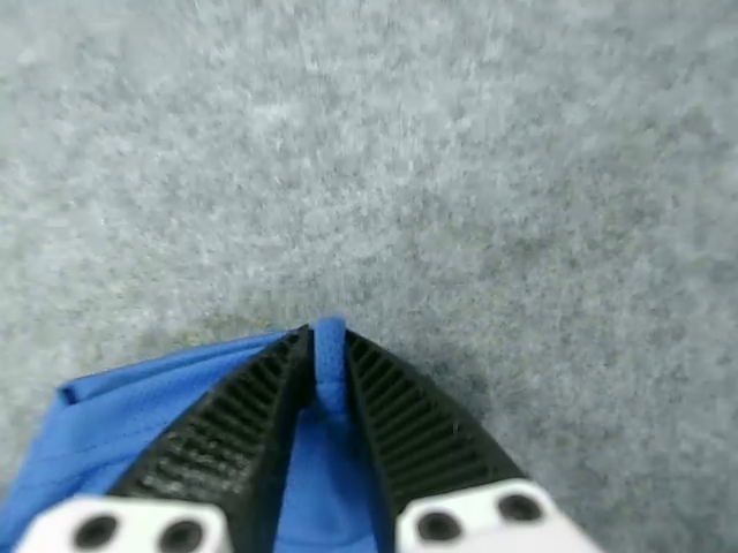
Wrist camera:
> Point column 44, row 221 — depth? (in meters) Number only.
0.169
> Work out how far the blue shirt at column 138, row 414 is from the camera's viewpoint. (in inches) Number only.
5.2
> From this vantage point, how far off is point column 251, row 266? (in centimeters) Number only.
15.8
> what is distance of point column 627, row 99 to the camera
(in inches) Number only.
5.8
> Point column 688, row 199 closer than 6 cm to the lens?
no
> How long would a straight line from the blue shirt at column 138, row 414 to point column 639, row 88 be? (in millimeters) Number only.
161
